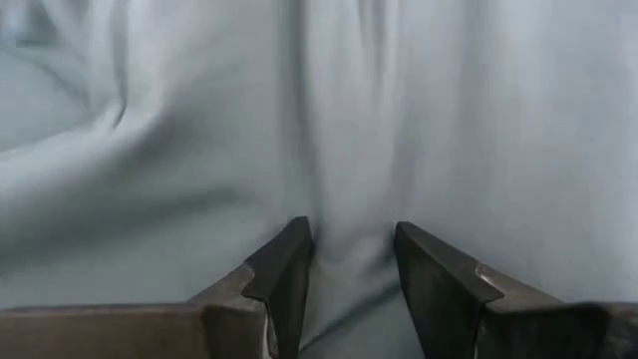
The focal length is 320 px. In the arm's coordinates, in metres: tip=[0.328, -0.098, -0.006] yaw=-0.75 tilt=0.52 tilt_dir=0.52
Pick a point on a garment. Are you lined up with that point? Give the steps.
Garment: at (211, 118)
Where the gripper would land: (349, 239)
Error right in the image: about -0.049 m
Error up in the image: about 0.042 m
Image right, in the arm's axes = (cos(yaw), sin(yaw)) = (cos(-0.75), sin(-0.75)) = (0.732, -0.682)
Image up, in the arm's axes = (-sin(yaw), cos(yaw)) = (0.682, 0.732)
Move = error right * image right + error up * image up = -0.049 * (0.732, -0.682) + 0.042 * (0.682, 0.732) = (-0.007, 0.064) m
New position = tip + move = (0.328, -0.098) + (-0.007, 0.064) = (0.321, -0.034) m
Length of the move = sqrt((-0.007)^2 + 0.064^2) = 0.064 m
Lined up (within 0.02 m)? 0.064 >= 0.02, so no
